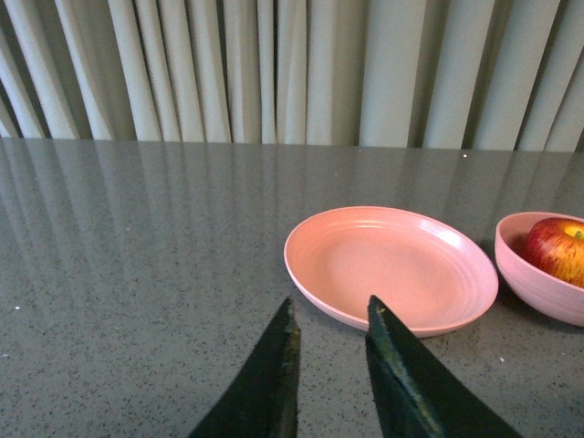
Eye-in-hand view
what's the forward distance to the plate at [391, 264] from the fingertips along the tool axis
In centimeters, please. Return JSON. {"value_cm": 22.7}
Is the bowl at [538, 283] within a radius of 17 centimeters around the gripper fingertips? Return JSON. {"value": false}
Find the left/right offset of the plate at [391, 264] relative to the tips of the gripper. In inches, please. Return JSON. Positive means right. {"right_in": 3.7}
